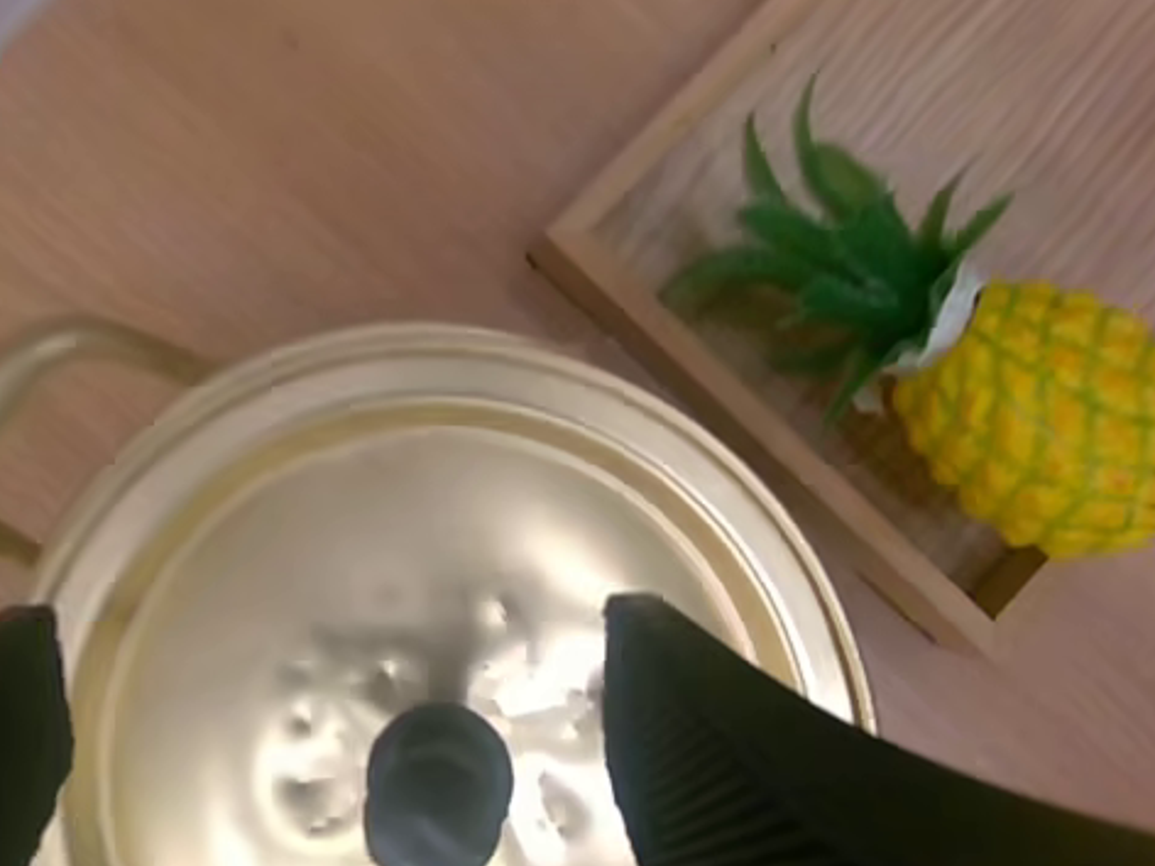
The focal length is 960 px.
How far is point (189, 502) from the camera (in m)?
0.188
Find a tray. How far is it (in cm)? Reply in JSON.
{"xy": [1002, 20], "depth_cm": 26.6}
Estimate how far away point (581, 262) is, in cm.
24.2
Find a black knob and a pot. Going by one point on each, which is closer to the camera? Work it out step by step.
Black knob: at (441, 774), depth: about 15.7 cm
Pot: at (370, 524), depth: about 19.0 cm
Compare the depths: 15.7 < 19.0
Closer: black knob
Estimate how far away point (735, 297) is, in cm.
25.9
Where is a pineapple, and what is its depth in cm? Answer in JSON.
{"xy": [1041, 399], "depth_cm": 20.5}
